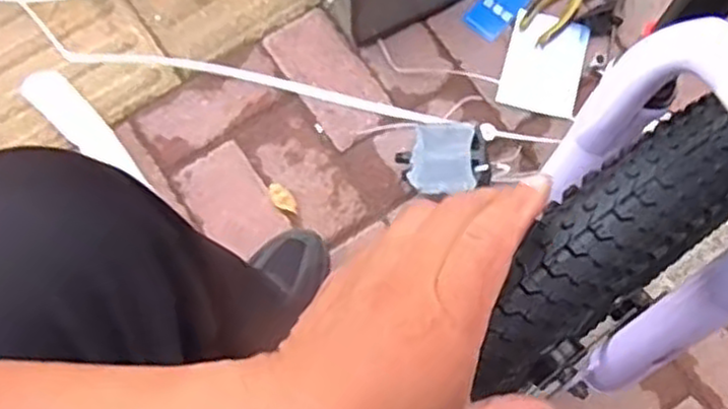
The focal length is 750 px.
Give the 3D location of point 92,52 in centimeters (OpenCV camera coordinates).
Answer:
(-35.7, -19.9, 104.5)

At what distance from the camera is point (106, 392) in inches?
12.56

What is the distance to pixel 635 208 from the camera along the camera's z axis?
362 millimetres

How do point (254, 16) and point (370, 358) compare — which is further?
point (254, 16)

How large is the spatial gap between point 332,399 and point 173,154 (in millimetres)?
761

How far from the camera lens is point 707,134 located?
385 mm

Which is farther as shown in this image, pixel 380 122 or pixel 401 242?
pixel 380 122

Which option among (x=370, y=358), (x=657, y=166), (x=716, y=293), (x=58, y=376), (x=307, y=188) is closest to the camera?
(x=370, y=358)

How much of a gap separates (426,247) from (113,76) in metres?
0.819

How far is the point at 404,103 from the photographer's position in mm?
1009

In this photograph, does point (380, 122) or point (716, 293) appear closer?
point (716, 293)

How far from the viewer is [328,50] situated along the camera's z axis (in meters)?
1.037

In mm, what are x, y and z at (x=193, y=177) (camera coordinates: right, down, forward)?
(-219, -34, 994)

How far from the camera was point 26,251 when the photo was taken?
44.2cm

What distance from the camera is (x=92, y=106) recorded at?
1017mm

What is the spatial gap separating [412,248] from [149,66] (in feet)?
2.632

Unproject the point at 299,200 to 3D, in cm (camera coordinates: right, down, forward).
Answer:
(-8.2, -0.4, 97.5)

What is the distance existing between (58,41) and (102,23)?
60mm

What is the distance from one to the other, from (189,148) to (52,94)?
0.191 m

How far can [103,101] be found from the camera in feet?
3.352

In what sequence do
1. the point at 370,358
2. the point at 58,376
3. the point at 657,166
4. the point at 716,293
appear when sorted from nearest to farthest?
the point at 370,358 < the point at 58,376 < the point at 657,166 < the point at 716,293

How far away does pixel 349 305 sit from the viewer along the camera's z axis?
1.038ft

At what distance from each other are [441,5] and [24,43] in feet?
1.822
